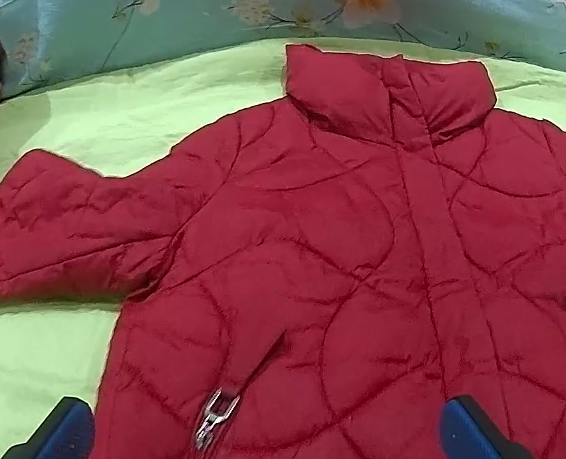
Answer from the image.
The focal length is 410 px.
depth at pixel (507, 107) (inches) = 19
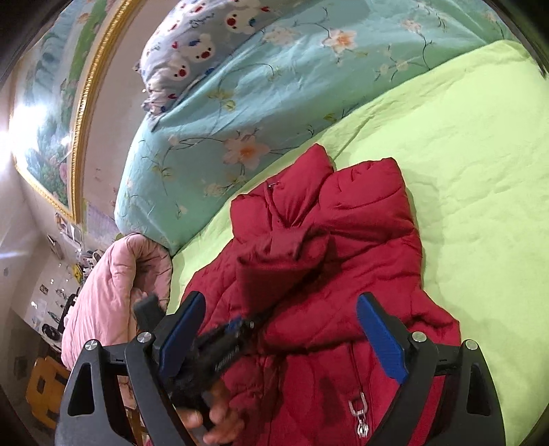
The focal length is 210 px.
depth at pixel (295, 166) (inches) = 14
